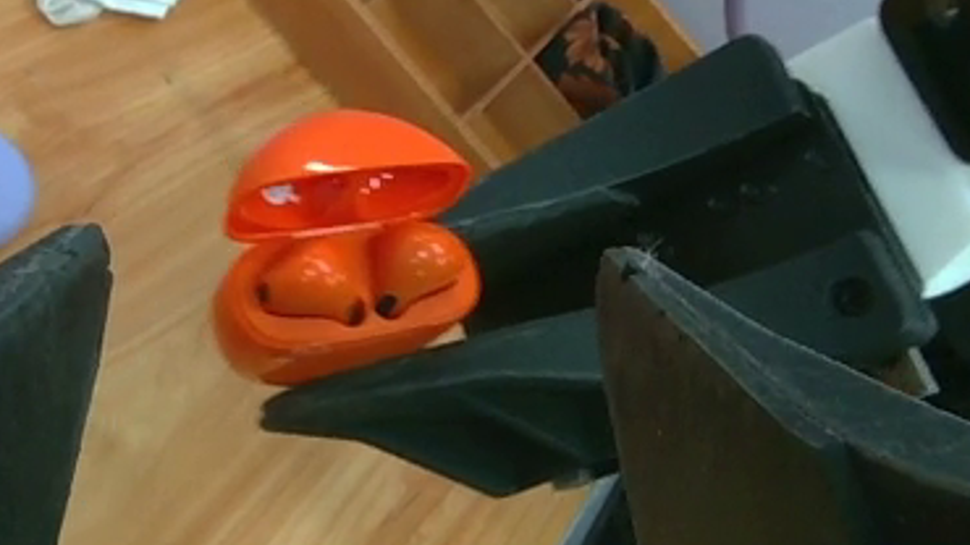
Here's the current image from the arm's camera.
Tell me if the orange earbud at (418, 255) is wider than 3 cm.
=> no
